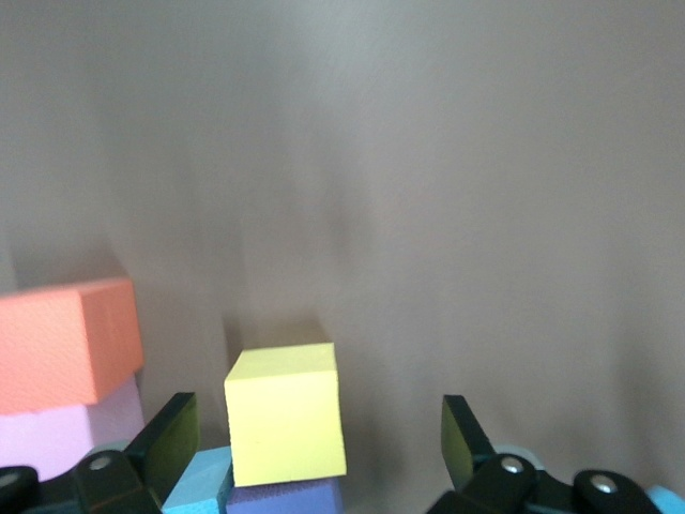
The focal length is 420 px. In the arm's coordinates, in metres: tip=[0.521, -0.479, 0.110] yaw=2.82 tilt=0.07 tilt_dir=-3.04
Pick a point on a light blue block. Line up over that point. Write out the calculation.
Light blue block: pixel (199, 482)
Where the gripper would land: (319, 369)
Gap right in the picture ~ -0.070 m
Gap up in the picture ~ -0.065 m
Picture right, in the arm's axes = (cos(yaw), sin(yaw)) = (cos(2.82), sin(2.82)) = (-0.949, 0.316)
Picture up, in the arm's axes = (-sin(yaw), cos(yaw)) = (-0.316, -0.949)
Move = gap right * picture right + gap up * picture up = -0.070 * (-0.949, 0.316) + (-0.065) * (-0.316, -0.949) = (0.087, 0.040) m
New position = tip + move = (0.521, -0.479) + (0.087, 0.040) = (0.608, -0.439) m
Distance to move = sqrt(0.087**2 + 0.040**2) = 0.096 m
Lined up before moving (within 0.02 m)? 0.096 >= 0.02, so no
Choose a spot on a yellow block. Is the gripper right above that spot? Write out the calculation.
Yellow block: pixel (284, 413)
Where the gripper would land: (319, 369)
Gap right in the picture ~ -0.019 m
Gap up in the picture ~ -0.021 m
Picture right, in the arm's axes = (cos(yaw), sin(yaw)) = (cos(2.82), sin(2.82)) = (-0.949, 0.316)
Picture up, in the arm's axes = (-sin(yaw), cos(yaw)) = (-0.316, -0.949)
Move = gap right * picture right + gap up * picture up = -0.019 * (-0.949, 0.316) + (-0.021) * (-0.316, -0.949) = (0.025, 0.014) m
New position = tip + move = (0.521, -0.479) + (0.025, 0.014) = (0.546, -0.465) m
Distance to move = sqrt(0.025**2 + 0.014**2) = 0.029 m
Lined up (within 0.02 m)? 0.029 >= 0.02, so no
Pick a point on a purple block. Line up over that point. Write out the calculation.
Purple block: pixel (284, 497)
Where the gripper would land: (319, 369)
Gap right in the picture ~ -0.021 m
Gap up in the picture ~ -0.067 m
Picture right, in the arm's axes = (cos(yaw), sin(yaw)) = (cos(2.82), sin(2.82)) = (-0.949, 0.316)
Picture up, in the arm's axes = (-sin(yaw), cos(yaw)) = (-0.316, -0.949)
Move = gap right * picture right + gap up * picture up = -0.021 * (-0.949, 0.316) + (-0.067) * (-0.316, -0.949) = (0.041, 0.057) m
New position = tip + move = (0.521, -0.479) + (0.041, 0.057) = (0.562, -0.422) m
Distance to move = sqrt(0.041**2 + 0.057**2) = 0.070 m
Lined up before moving (within 0.02 m)? 0.070 >= 0.02, so no
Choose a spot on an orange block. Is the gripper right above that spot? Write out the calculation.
Orange block: pixel (65, 342)
Where the gripper would land: (319, 369)
Gap right in the picture ~ -0.130 m
Gap up in the picture ~ 0.021 m
Picture right, in the arm's axes = (cos(yaw), sin(yaw)) = (cos(2.82), sin(2.82)) = (-0.949, 0.316)
Picture up, in the arm's axes = (-sin(yaw), cos(yaw)) = (-0.316, -0.949)
Move = gap right * picture right + gap up * picture up = -0.130 * (-0.949, 0.316) + 0.021 * (-0.316, -0.949) = (0.117, -0.061) m
New position = tip + move = (0.521, -0.479) + (0.117, -0.061) = (0.638, -0.540) m
Distance to move = sqrt(0.117**2 + (-0.061)**2) = 0.132 m
Lined up (within 0.02 m)? 0.132 >= 0.02, so no
